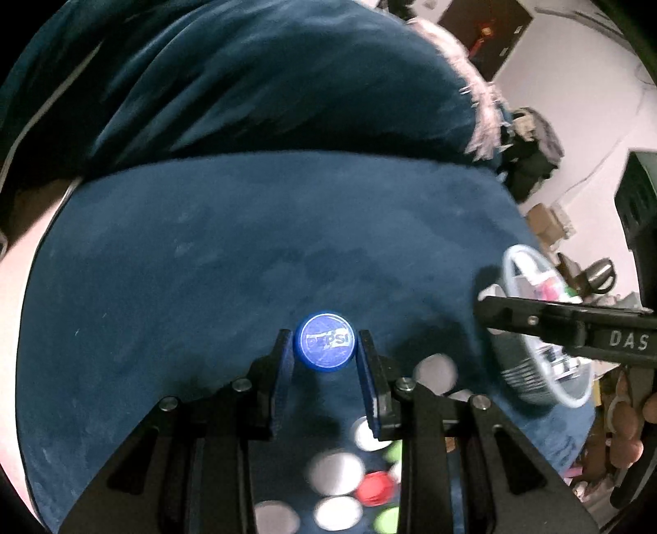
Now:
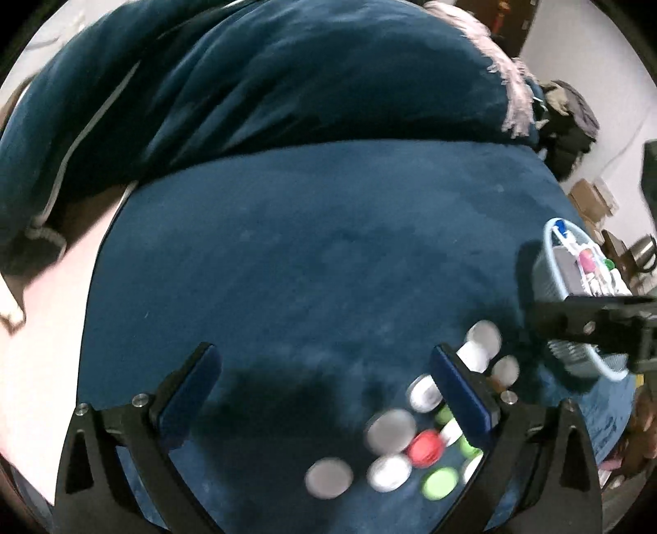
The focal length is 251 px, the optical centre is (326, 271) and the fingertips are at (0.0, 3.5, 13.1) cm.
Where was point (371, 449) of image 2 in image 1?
[316, 491]
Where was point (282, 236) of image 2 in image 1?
[221, 251]
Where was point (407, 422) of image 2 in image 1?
[354, 461]
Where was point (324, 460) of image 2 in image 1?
[265, 504]
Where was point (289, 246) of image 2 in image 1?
[227, 263]
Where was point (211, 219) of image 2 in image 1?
[147, 227]
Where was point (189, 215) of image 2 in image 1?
[125, 222]
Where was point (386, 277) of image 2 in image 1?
[331, 303]
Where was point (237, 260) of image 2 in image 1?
[170, 277]
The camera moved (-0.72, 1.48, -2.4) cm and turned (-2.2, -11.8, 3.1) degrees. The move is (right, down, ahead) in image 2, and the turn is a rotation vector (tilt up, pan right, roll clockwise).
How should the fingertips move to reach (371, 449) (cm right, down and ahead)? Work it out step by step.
In image 1: (316, 491)
Lens distortion: too large to triangulate
Depth ≈ 16.5 cm
Right of the camera ≈ 3.7 cm
Down from the camera ≈ 14.6 cm
Offset = (right, down, depth) - fingertips = (3.7, 14.6, 16.5) - (0.0, 3.5, 13.1) = (3.7, 11.1, 3.4) cm
Between the fingers? no
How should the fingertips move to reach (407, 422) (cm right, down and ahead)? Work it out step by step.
In image 1: (354, 461)
Lens distortion: too large to triangulate
Depth ≈ 17.0 cm
Right of the camera ≈ 6.6 cm
Down from the camera ≈ 12.2 cm
Offset = (right, down, depth) - fingertips = (6.6, 12.2, 17.0) - (0.0, 3.5, 13.1) = (6.6, 8.7, 3.9) cm
Between the fingers? no
